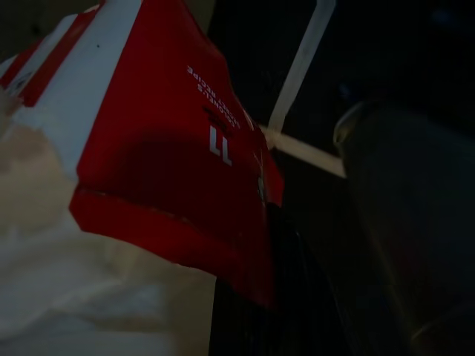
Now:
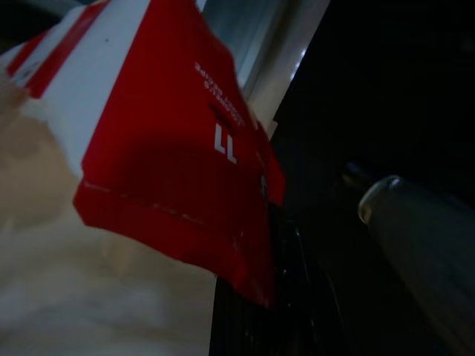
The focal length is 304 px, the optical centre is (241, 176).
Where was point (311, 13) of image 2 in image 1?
out of view
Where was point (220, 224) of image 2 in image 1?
on the gripper
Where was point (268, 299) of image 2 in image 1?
on the gripper
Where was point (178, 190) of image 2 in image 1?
on the gripper
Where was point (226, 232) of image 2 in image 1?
on the gripper
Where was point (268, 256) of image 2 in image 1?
on the gripper
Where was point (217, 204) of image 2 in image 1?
on the gripper
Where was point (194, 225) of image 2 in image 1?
on the gripper
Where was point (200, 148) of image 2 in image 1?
moved
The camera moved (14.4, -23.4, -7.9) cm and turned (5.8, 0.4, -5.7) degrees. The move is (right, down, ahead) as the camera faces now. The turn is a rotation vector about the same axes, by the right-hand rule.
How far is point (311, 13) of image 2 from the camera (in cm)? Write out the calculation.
In image 1: out of view, so can't triangulate
Estimated depth ≈ 56.1 cm
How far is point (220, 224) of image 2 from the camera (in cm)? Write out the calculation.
In image 1: it moves with the camera, so can't triangulate
Estimated depth ≈ 6.3 cm
